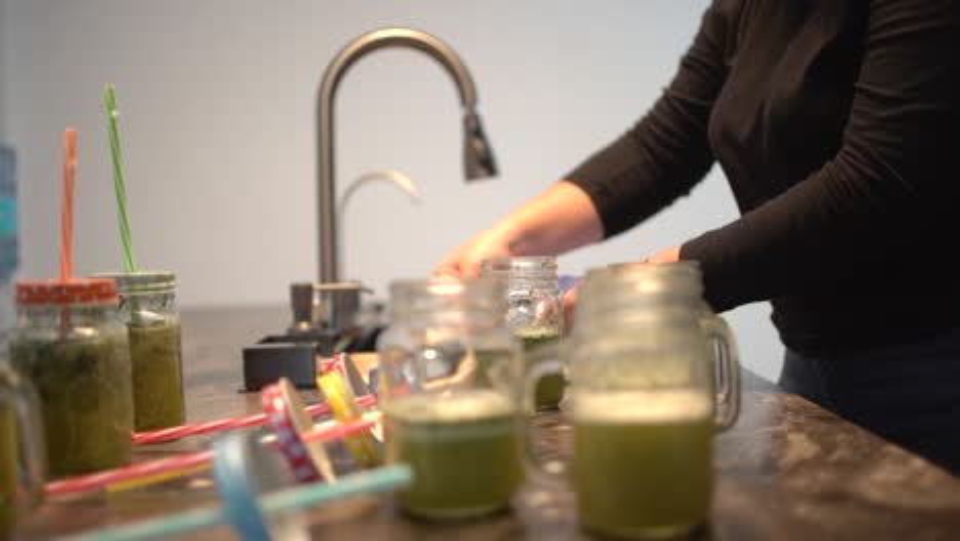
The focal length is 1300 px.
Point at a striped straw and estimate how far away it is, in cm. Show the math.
Location: (189, 460)
Edge pixels: (46, 492), (374, 423)
Size in pixels = sqrt((374 - 46)^2 + (492 - 423)^2) = 335 px
Actual size ≈ 21.0 cm
Distance from the camera = focal length * actual size / size in pixels = 1300 * 21.0 / 335 = 81.5 cm
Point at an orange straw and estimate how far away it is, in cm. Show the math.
Location: (68, 207)
Edge pixels: (64, 279), (70, 128)
Size in pixels = sqrt((70 - 64)^2 + (279 - 128)^2) = 151 px
Actual size ≈ 10.4 cm
Distance from the camera = focal length * actual size / size in pixels = 1300 * 10.4 / 151 = 89.5 cm
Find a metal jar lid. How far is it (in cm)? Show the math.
Location: (66, 292)
Edge pixels: (17, 294), (115, 289)
Size in pixels = sqrt((115 - 17)^2 + (294 - 289)^2) = 98 px
Actual size ≈ 6.4 cm
Distance from the camera = focal length * actual size / size in pixels = 1300 * 6.4 / 98 = 84.9 cm
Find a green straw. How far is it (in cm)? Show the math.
Location: (117, 177)
Edge pixels: (107, 85), (128, 273)
Size in pixels = sqrt((128 - 107)^2 + (273 - 85)^2) = 189 px
Actual size ≈ 14.3 cm
Distance from the camera = focal length * actual size / size in pixels = 1300 * 14.3 / 189 = 98.4 cm
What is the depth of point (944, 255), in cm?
114.4
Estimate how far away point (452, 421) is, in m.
0.749
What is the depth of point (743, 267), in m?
1.074
